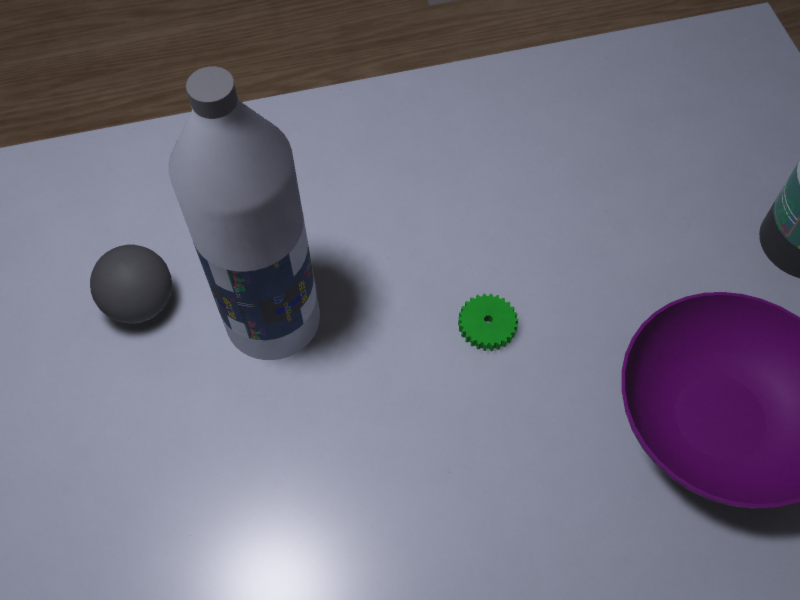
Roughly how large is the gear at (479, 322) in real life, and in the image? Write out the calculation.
True size ≈ 5.4 cm
Endpoints: (458, 322), (517, 322)
Size in the image = 517 - 458 = 59 px
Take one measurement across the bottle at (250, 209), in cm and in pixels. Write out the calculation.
True size ≈ 8.4 cm
Endpoints: (190, 232), (298, 192)
Size in the image = sqrt((298 - 190)^2 + (232 - 192)^2) = 115 px
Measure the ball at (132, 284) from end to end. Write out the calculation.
True size ≈ 6.9 cm
Endpoints: (90, 284), (171, 284)
Size in the image = 171 - 90 = 81 px
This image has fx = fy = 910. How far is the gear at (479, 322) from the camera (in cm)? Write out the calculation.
Distance = focal length * true size / size in the image = 910 * 5.4 / 59 = 83.3 cm
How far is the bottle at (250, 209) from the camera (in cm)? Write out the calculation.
Distance = focal length * true size / size in the image = 910 * 8.4 / 115 = 66.5 cm
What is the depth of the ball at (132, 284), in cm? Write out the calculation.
Distance = focal length * true size / size in the image = 910 * 6.9 / 81 = 77.5 cm
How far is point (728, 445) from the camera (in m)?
0.78
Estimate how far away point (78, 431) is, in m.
0.79
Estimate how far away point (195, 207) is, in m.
0.63
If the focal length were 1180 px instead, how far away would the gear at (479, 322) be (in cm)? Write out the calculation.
Distance = focal length * true size / size in the image = 1180 * 5.4 / 59 = 108.0 cm
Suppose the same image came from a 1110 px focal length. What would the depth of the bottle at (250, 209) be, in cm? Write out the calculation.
Distance = focal length * true size / size in the image = 1110 * 8.4 / 115 = 81.1 cm
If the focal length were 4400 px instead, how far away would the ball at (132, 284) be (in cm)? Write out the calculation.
Distance = focal length * true size / size in the image = 4400 * 6.9 / 81 = 374.8 cm
